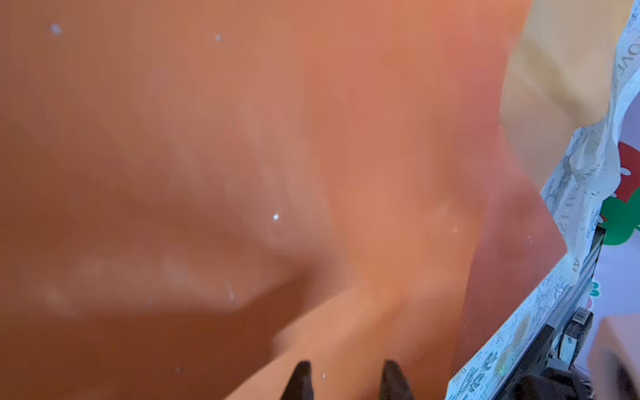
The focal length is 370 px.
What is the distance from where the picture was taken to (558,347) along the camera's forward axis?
48.7 cm

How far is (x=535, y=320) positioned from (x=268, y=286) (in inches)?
15.25

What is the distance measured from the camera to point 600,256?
21.91 inches

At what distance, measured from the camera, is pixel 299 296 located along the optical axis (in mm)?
122

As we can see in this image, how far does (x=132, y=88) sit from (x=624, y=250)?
2.226 feet

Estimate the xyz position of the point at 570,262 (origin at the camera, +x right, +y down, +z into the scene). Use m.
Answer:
(0.293, 0.068, 0.418)

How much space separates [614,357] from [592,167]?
0.287 m

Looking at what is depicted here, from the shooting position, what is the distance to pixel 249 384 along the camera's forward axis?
12.2 centimetres

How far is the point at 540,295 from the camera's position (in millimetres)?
379

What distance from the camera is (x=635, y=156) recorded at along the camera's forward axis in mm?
473

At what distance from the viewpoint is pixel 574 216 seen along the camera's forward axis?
337 millimetres

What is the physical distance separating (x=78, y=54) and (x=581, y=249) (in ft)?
1.768

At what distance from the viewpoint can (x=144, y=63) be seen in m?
0.063

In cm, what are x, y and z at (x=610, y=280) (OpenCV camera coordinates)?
(45.8, 11.8, 55.8)

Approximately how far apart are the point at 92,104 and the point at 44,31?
0.45 inches

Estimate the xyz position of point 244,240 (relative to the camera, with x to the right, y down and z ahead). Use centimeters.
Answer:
(-1.9, 0.9, 10.1)

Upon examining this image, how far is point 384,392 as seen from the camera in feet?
0.273

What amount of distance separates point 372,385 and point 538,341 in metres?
0.342
